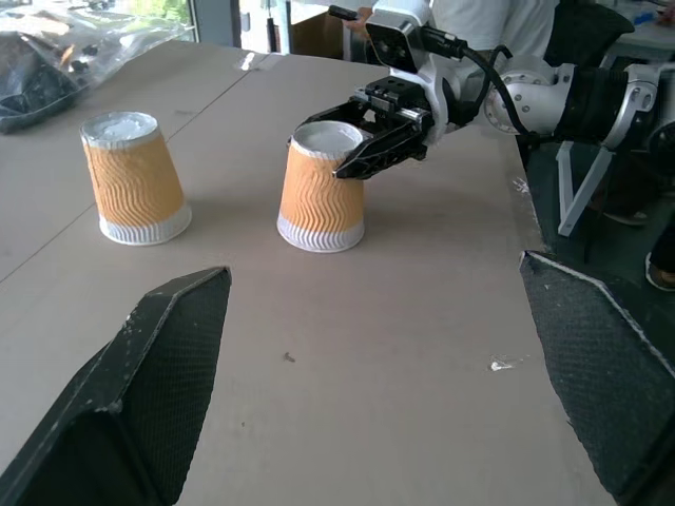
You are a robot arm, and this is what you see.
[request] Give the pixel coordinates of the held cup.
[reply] (321, 188)
